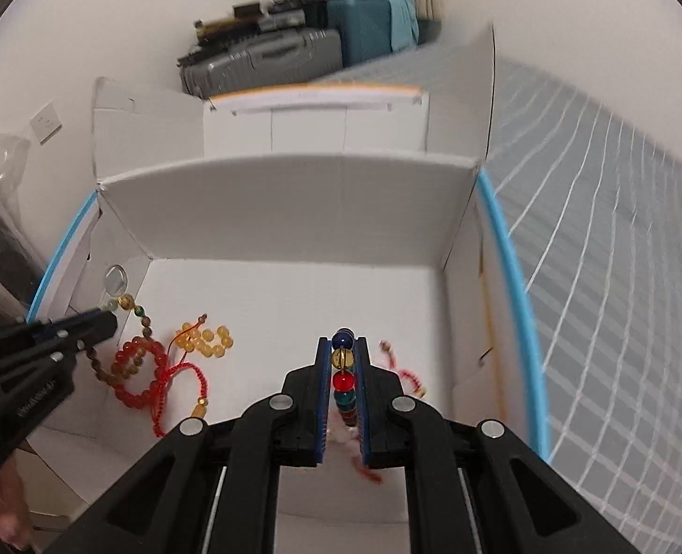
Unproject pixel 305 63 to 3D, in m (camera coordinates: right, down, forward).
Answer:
(-0.102, -0.597, 0.641)

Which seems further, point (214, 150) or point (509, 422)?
point (214, 150)

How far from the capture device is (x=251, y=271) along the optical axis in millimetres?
274

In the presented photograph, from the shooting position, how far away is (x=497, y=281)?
5.38 inches

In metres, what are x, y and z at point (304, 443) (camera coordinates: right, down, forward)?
(-0.010, 0.044, 0.068)

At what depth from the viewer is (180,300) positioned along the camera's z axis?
0.260 m

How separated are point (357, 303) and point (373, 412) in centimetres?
17.1

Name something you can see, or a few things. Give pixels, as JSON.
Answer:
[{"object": "red bead bracelet", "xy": [138, 374]}, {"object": "grey checked bed", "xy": [595, 206]}, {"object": "multicoloured bead bracelet", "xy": [343, 374]}, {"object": "red cord bracelet", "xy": [183, 389]}]

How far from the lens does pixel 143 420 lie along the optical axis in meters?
0.191

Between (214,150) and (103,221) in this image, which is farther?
(214,150)

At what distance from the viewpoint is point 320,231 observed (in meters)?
0.238

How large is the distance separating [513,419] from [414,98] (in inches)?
15.80

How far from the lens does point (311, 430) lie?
0.072 meters

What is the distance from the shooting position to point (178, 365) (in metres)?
0.218

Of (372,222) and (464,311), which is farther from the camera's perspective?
(372,222)

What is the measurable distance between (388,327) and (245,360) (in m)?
0.122

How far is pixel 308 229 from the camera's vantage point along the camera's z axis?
238mm

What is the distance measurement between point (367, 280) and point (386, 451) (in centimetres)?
20.0
